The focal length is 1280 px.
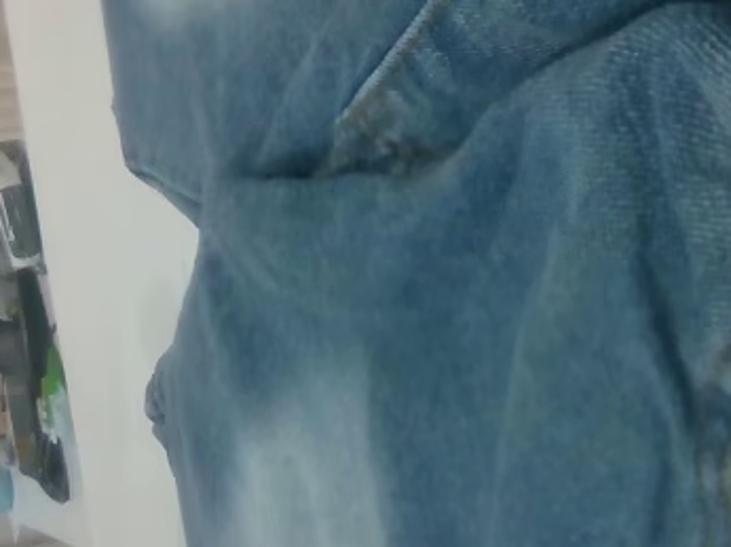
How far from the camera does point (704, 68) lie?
16.8cm

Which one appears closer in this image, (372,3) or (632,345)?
(632,345)

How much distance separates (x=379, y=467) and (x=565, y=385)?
14.1cm

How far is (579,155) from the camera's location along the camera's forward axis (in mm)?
202

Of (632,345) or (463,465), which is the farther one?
(463,465)

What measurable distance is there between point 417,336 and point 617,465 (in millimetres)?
98

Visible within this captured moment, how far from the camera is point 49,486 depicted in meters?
2.25

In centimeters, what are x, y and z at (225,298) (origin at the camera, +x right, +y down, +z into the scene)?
(-5.2, 1.0, 47.8)

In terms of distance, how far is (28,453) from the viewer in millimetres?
2409

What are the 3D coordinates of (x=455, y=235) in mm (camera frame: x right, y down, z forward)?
(19, -8, 274)

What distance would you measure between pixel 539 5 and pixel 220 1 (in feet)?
0.76

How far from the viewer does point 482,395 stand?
286mm

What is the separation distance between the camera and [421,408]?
0.32 metres

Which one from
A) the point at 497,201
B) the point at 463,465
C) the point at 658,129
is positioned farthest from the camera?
the point at 463,465

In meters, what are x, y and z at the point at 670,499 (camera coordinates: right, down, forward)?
(0.052, 0.038, 0.214)

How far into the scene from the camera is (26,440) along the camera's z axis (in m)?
2.43

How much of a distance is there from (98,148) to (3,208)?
1.17 m

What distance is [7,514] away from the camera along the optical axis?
11.055 ft

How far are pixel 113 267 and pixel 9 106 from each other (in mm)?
449

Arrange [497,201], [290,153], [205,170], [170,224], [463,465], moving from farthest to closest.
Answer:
[170,224] > [205,170] > [290,153] > [463,465] > [497,201]

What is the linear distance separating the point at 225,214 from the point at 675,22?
10.67 inches

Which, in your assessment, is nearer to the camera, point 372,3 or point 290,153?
point 372,3

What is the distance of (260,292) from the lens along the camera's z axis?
43.0 cm
